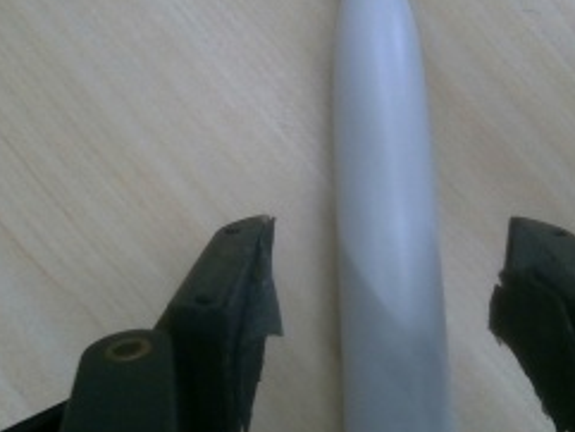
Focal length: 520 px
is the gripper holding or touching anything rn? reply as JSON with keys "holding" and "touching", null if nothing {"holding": null, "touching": null}
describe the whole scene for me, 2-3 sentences A long, smooth, pale grey-white object with a rounded, narrowing far end lies on a light wood-grain surface. Two dark gripper fingers with ragged edges reach in from the bottom left and right, one on each side of it. The picture is a bit blurry and nothing else stands out in view.
Find the depth of the point located at (385, 208). (Unit: centimeters) Digits only. 12.4
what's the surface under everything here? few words A light wood-grain surface
Length of the straight line joining the point located at (385, 208) and pixel (507, 423)? (Unit: centimeters) Digits only. 6.9
